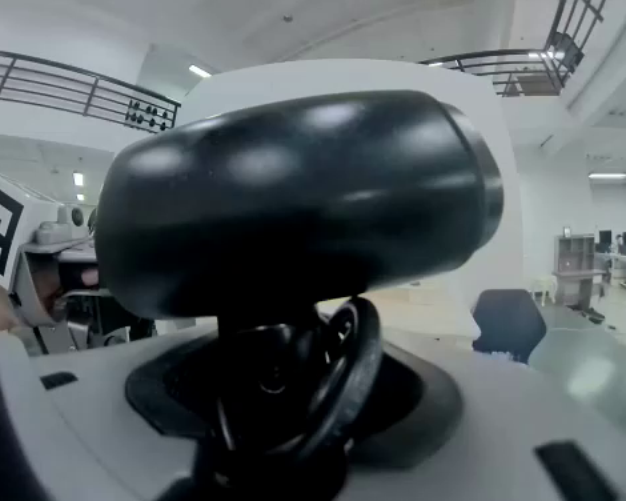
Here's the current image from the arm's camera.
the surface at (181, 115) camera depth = 247.8 centimeters
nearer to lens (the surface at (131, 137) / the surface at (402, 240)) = the surface at (402, 240)
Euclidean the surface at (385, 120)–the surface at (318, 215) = 4.0 centimeters
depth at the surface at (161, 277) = 5.7 centimeters
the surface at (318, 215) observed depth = 5.7 centimeters
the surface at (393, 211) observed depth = 5.9 centimeters
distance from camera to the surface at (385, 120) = 5.8 centimeters
